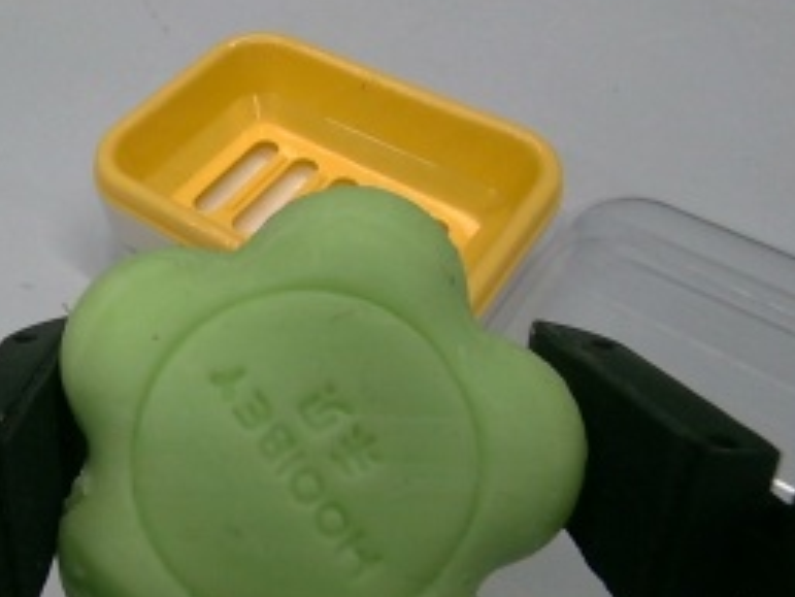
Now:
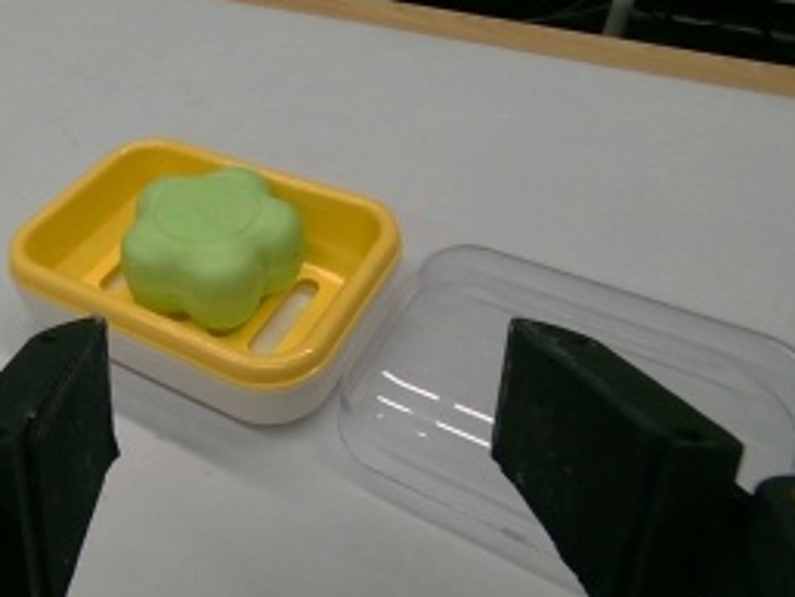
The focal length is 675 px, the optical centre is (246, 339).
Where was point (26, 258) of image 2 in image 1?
[113, 166]
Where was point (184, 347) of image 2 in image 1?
hidden
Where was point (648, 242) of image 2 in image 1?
out of view
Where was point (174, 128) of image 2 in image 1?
[280, 21]
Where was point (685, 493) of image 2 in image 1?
on the gripper
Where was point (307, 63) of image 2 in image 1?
out of view
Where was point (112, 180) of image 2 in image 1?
[215, 80]
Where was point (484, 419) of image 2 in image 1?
hidden
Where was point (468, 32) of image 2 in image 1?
out of view
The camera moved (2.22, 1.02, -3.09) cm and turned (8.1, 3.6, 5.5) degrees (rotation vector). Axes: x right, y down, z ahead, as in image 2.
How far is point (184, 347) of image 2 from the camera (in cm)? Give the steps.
Same point in image 1: hidden, so can't triangulate
Depth ≈ 21.3 cm
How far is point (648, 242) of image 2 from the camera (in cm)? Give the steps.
Same point in image 1: out of view, so can't triangulate
Depth ≈ 27.3 cm
